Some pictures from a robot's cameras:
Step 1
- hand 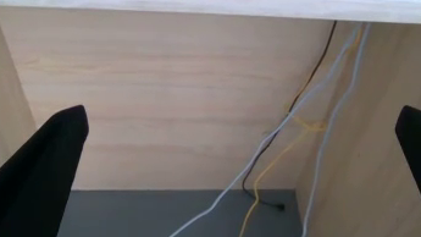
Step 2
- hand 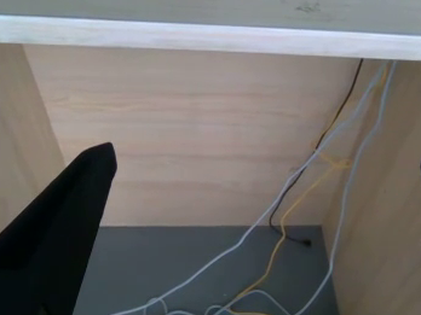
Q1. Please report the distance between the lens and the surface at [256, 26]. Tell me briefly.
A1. Looks like 26.1 cm.

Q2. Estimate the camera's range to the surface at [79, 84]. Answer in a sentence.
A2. It's 89.7 cm away.

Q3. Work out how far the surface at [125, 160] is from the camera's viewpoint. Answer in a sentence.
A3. That's 106.8 cm.

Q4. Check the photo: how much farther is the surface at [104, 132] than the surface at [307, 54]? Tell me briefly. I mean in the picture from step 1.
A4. By about 14.9 cm.

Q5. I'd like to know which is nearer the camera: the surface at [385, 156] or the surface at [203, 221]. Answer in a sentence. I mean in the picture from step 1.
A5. The surface at [385, 156] is the nearer one.

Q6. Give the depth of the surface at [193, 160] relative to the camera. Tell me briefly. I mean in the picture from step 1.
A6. Around 116.6 cm.

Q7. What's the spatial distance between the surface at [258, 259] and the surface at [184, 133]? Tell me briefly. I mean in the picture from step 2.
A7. Just about 45.8 cm.

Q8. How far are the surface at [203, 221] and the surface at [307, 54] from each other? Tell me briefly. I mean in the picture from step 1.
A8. About 57.6 cm.

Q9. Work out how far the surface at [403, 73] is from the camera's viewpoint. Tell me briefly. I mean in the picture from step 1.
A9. About 71.9 cm from the camera.

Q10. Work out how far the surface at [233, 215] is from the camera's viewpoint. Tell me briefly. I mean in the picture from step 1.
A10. Estimated at 121.3 cm.

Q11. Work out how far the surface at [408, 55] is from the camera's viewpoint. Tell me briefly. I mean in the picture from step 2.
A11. Estimated at 26.8 cm.

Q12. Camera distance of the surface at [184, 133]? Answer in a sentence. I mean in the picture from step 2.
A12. That's 99.3 cm.

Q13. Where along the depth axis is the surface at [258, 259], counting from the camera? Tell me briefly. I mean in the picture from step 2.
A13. Close to 119.2 cm.

